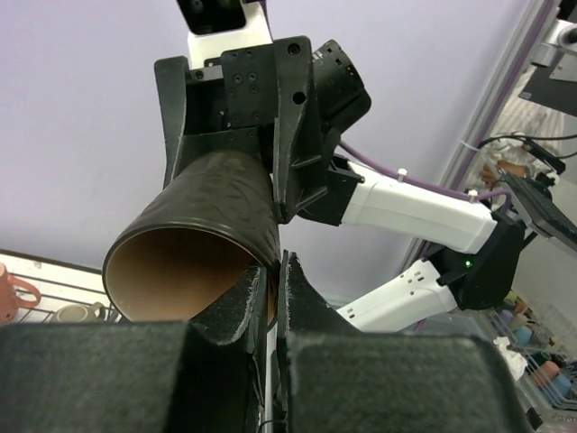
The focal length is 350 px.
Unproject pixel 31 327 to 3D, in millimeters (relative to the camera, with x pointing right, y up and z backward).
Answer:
(-26, -11, -35)

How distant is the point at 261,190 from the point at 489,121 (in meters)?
0.61

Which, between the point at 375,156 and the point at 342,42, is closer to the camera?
the point at 342,42

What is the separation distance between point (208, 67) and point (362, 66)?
0.44m

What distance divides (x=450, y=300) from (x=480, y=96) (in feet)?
1.34

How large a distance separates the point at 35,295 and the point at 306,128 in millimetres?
560

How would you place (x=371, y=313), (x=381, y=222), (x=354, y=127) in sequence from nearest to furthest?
(x=381, y=222) < (x=371, y=313) < (x=354, y=127)

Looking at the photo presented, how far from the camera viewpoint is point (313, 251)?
785 millimetres

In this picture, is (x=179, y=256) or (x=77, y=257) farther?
(x=77, y=257)

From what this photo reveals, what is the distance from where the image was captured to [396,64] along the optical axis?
0.61 meters

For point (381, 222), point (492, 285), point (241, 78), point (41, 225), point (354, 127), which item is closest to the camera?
point (241, 78)

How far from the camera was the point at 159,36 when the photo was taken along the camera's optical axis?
1.875 ft

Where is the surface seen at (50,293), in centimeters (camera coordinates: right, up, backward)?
(-43.9, -13.4, -62.5)

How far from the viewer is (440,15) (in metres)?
0.57

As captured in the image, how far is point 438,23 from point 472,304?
0.46 metres

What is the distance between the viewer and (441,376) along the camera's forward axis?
0.115 ft

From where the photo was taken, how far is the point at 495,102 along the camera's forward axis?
1.994 feet

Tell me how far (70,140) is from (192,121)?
55.4cm

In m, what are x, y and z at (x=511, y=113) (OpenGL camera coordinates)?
(0.859, 0.419, -1.374)

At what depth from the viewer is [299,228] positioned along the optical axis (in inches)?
29.74

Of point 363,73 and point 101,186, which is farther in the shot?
point 101,186

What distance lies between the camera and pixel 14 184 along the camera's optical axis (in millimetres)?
670

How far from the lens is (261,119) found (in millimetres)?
226
